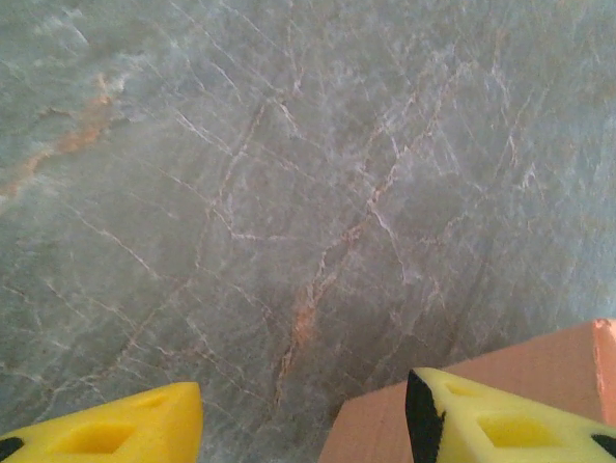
- which one is more distant point x=144, y=374 or point x=367, y=232
- point x=367, y=232
- how much deeper in the frame is point x=301, y=211 than point x=65, y=59
- 47 mm
- is point x=379, y=385 behind point x=250, y=47 depth-wise
- yep
